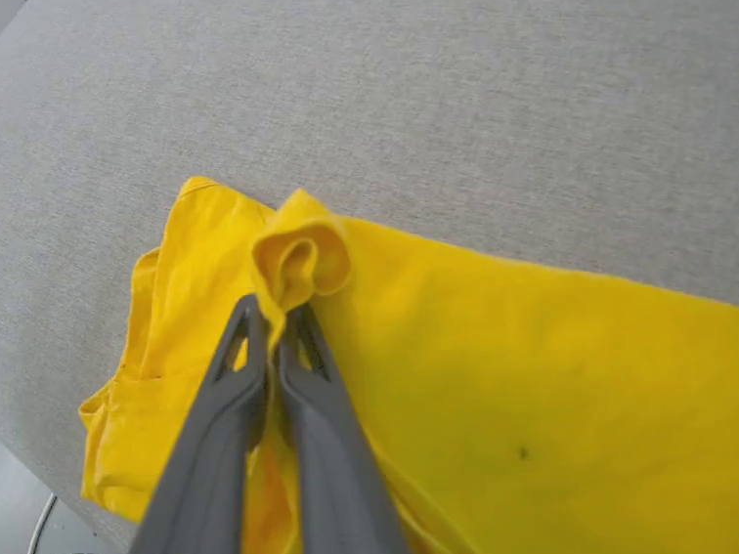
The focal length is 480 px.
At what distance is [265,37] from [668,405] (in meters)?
0.293

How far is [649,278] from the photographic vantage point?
20.4 cm

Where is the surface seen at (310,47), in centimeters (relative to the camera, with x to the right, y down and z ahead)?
(-3.7, -14.5, 29.4)

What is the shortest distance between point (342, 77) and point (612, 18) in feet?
0.454

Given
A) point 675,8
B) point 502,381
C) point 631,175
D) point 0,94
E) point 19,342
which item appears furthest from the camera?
point 0,94

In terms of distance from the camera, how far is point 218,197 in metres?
0.236

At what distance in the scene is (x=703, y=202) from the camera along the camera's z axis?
0.692 feet

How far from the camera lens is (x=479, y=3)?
11.03 inches

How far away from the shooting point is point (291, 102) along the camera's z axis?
0.277m

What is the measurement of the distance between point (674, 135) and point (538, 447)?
143 mm

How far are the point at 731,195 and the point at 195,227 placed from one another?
0.753 feet

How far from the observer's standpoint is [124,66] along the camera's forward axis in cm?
33.8

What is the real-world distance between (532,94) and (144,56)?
0.915ft

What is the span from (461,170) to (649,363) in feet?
0.352

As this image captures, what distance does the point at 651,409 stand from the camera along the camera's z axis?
183 millimetres

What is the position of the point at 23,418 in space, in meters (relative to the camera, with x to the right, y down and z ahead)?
(-0.218, 0.092, 0.274)

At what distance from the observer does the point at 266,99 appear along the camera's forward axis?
11.14 inches

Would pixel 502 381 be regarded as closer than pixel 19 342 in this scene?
Yes

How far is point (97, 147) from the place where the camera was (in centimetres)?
30.6

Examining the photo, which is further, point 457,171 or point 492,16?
point 492,16

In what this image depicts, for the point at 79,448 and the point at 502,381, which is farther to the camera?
the point at 79,448

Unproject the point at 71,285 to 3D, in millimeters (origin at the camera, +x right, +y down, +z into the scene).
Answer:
(-188, 7, 277)

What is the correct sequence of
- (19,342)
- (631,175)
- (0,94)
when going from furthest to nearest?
(0,94) > (19,342) > (631,175)
